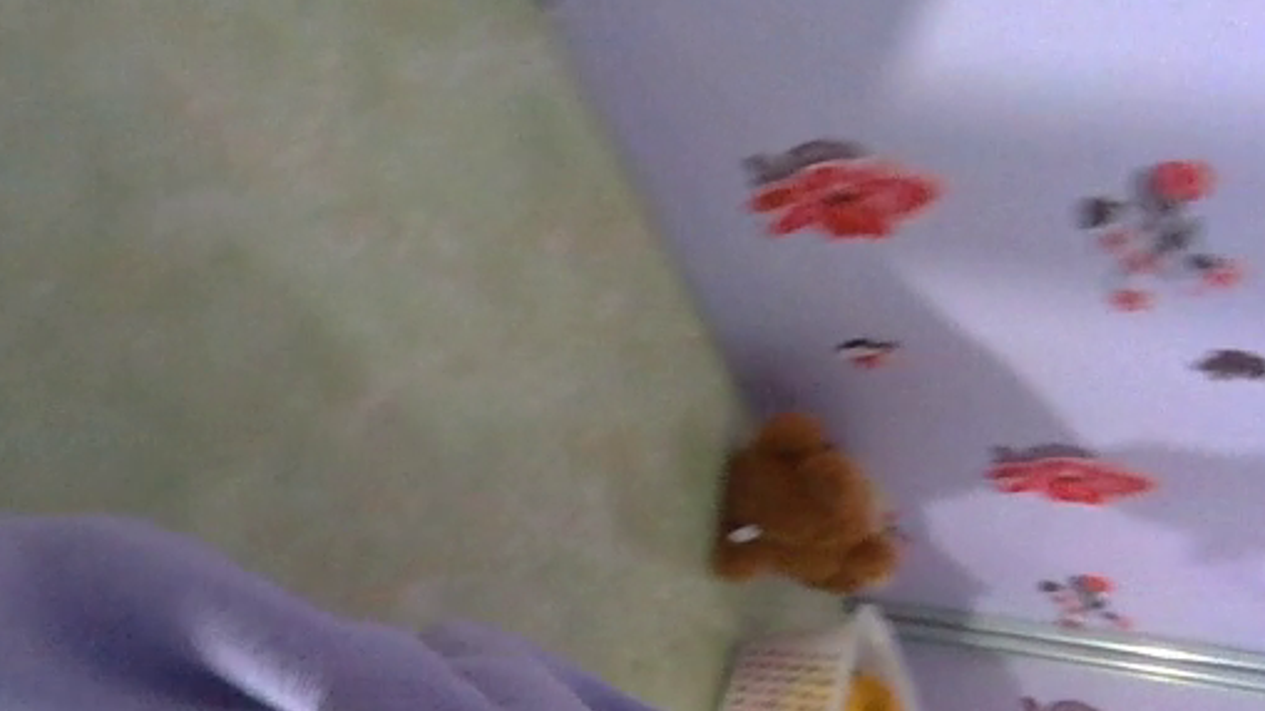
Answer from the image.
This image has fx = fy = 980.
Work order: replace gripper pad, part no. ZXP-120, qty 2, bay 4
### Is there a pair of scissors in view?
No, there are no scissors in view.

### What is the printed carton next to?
A brown stuffed toy

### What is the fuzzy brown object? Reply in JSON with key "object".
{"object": "plush toy"}

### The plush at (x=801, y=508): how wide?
The span of the plush at (x=801, y=508) from edge to edge is 4.9 inches.

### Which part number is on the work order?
The part number is ZXP-120.

